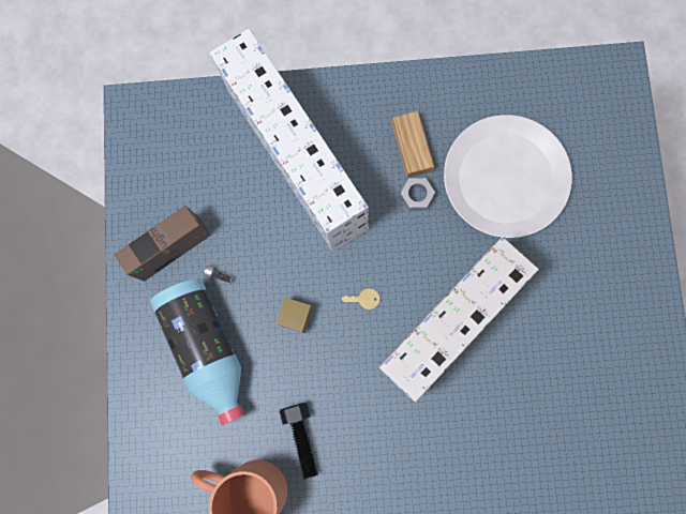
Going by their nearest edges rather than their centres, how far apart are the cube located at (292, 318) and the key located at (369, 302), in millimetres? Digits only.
39
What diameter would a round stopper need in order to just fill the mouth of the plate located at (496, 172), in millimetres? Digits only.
161
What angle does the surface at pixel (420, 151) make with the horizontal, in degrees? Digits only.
0
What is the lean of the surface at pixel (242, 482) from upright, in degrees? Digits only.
90
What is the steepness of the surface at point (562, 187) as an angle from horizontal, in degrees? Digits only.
32
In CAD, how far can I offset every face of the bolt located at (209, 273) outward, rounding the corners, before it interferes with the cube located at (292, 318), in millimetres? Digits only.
75
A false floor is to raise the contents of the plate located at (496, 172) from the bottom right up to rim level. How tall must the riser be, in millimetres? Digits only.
13
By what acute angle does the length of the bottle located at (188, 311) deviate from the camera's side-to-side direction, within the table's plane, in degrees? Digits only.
64
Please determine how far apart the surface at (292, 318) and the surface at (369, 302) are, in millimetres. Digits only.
103
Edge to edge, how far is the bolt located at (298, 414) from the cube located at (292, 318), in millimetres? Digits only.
86
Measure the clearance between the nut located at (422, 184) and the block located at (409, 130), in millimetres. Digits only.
6
